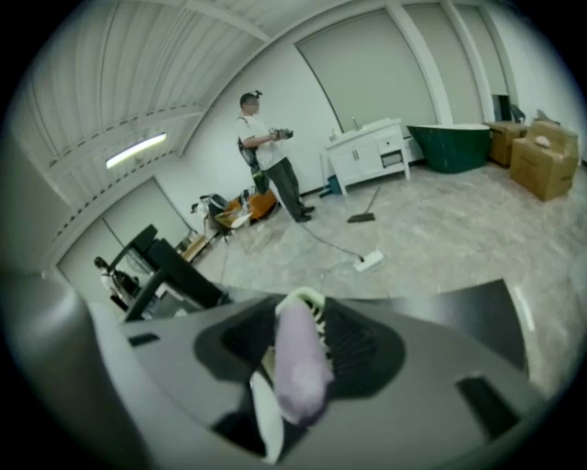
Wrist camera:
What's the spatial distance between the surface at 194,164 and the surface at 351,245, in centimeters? about 460.6 centimeters
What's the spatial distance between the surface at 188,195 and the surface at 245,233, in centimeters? about 257.9 centimeters
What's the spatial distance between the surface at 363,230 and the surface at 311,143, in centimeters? about 180.1 centimeters
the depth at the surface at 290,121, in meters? about 2.005 meters
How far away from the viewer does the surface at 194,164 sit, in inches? about 130.0 inches
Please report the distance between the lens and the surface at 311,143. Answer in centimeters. about 215.3 centimeters
